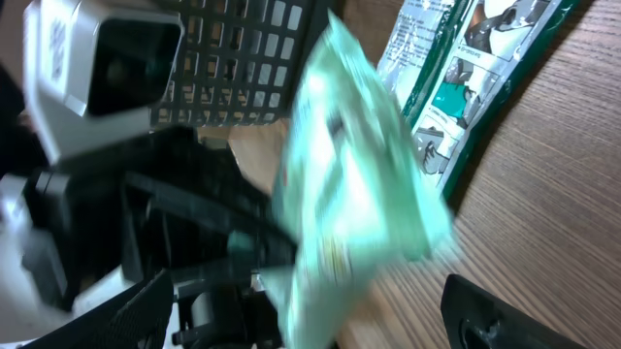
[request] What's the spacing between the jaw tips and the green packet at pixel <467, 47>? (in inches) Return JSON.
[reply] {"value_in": 8.3}
